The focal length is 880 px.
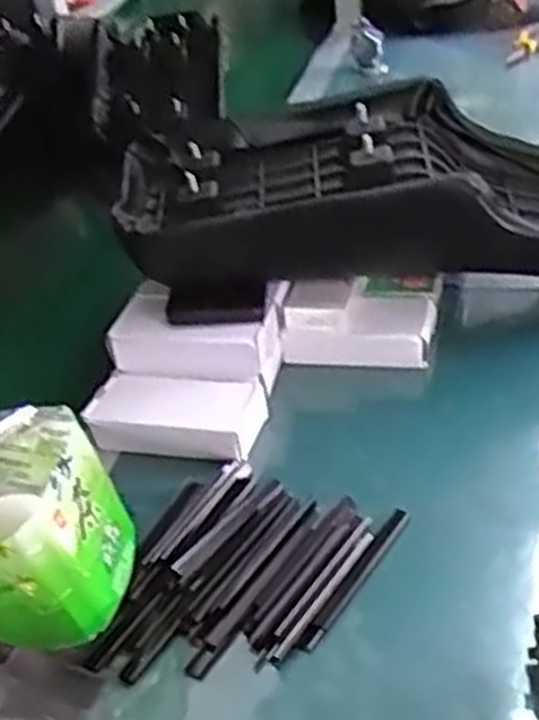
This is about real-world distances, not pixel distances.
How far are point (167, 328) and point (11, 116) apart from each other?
766 millimetres

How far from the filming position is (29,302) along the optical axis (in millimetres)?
1426

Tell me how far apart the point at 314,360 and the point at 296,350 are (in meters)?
0.018

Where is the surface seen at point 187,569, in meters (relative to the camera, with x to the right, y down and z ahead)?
(-0.054, 0.139, 0.572)

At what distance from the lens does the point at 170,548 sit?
59.1 cm

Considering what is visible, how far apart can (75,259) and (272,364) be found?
84.7 centimetres

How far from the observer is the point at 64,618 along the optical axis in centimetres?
47.9

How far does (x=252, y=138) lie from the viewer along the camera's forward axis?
819 millimetres

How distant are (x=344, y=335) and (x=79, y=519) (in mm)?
338

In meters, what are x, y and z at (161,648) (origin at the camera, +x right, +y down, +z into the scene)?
(-0.067, 0.178, 0.528)

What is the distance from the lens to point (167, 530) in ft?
1.996

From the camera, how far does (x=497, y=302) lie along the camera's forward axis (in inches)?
33.84

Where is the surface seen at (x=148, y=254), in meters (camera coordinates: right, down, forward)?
(-0.093, -0.077, 0.724)

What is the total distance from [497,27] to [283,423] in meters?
1.054

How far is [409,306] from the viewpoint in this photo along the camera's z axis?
29.95 inches

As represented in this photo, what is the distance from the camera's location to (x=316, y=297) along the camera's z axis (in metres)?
0.793

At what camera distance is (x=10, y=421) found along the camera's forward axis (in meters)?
0.522
